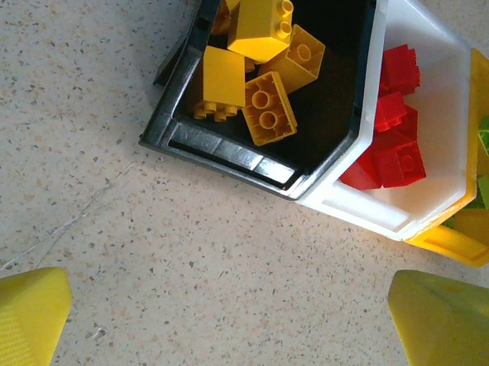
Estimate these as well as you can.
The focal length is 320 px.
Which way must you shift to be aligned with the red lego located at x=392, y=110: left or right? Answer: right
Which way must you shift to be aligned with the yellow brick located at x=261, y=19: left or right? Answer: right
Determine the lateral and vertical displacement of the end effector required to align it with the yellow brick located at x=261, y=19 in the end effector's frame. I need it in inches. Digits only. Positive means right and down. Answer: (0.8, -2.5)
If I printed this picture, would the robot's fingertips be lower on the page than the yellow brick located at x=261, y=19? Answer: yes
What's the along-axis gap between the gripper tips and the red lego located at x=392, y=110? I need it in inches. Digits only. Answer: 6.8
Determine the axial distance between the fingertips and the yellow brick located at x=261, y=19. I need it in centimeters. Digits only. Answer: 16.0
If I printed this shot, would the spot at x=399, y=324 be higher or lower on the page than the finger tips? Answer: lower
